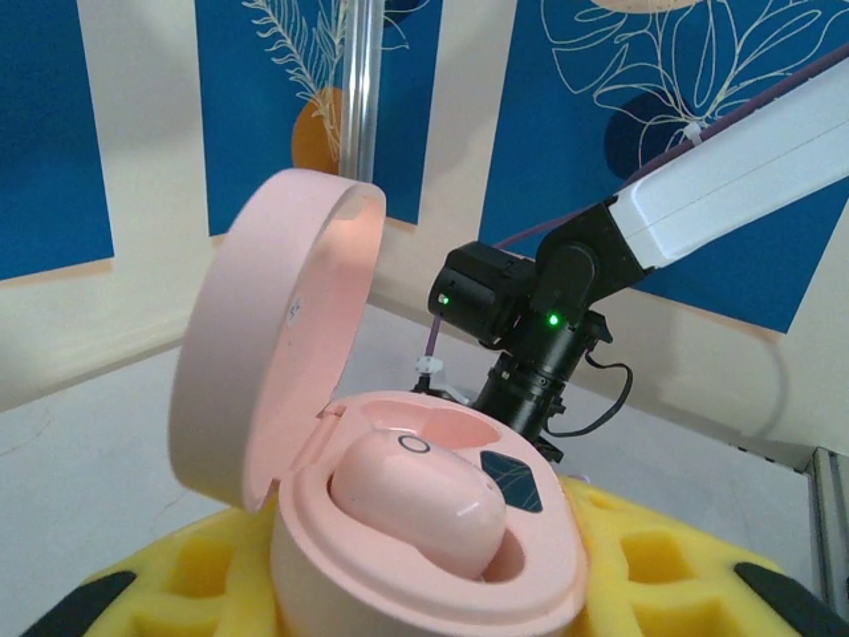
Operator: How long does the seated pink earbud measure from end to end, in cm? Answer in JSON.
Robot: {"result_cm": 2.4}
Operator: What gripper opening do I need for the seated pink earbud, in cm? Answer in JSON.
Robot: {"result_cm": 1.4}
Operator: How far apart, point to point, are the seated pink earbud located at x=402, y=485 and the pink charging case located at x=252, y=358, in cm? Answer in JSON.
Robot: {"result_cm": 2.5}
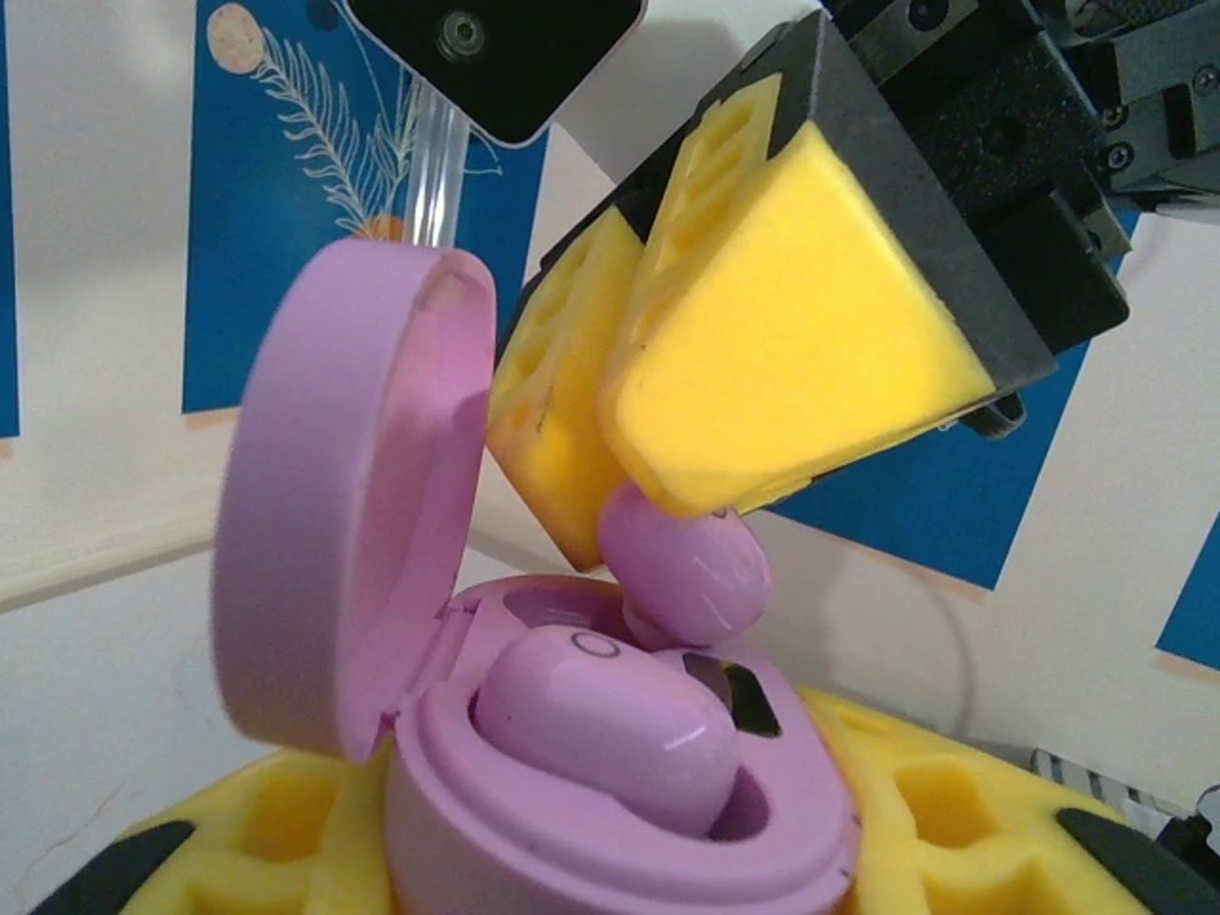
Operator: How long does the seated earbud located at x=607, y=715 measure from end to end, in cm? Answer in JSON.
Robot: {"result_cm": 2.4}
Operator: What gripper opening do I need for the seated earbud located at x=607, y=715, in cm? Answer in JSON.
Robot: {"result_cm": 1.3}
Operator: How far apart, point to point, are the hinged pink plastic case located at x=328, y=618 and the seated earbud located at x=607, y=715, in cm? Answer in JSON.
Robot: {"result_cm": 2.5}
